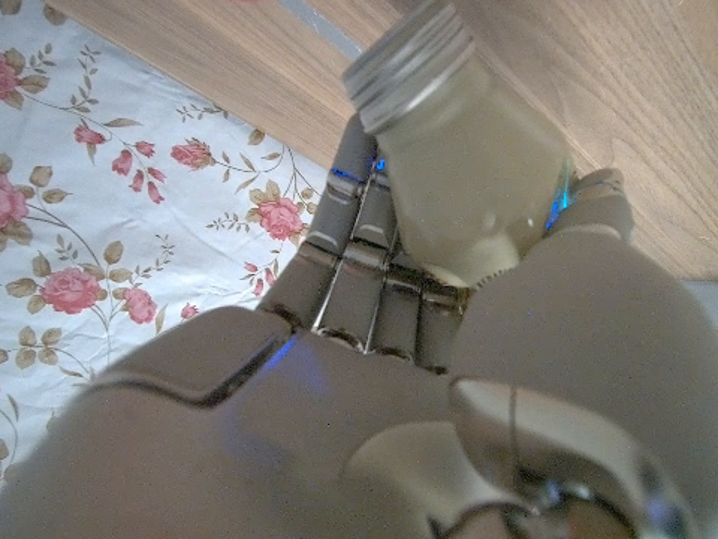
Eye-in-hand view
less depth (the spot at 39,427 vs the spot at 524,74)	the spot at 524,74
less depth (the spot at 80,259 vs the spot at 353,241)	the spot at 353,241
the spot at 75,62 depth from viewpoint	39.3 cm
viewer distance to the spot at 84,175	39.8 cm
